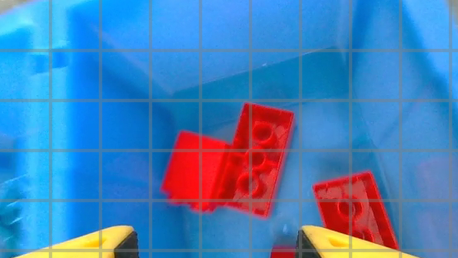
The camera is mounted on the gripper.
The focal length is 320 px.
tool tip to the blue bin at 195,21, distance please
approx. 118 millimetres
